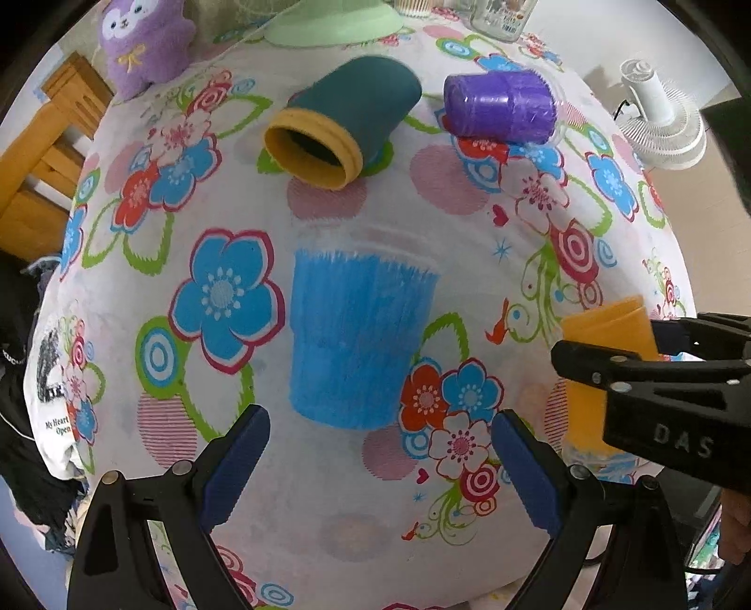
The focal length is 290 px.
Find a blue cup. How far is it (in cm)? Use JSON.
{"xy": [359, 337], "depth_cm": 10.9}
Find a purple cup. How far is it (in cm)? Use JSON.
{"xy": [499, 112], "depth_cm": 14.9}
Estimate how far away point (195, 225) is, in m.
0.171
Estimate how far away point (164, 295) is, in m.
0.165
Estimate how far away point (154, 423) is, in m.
0.154
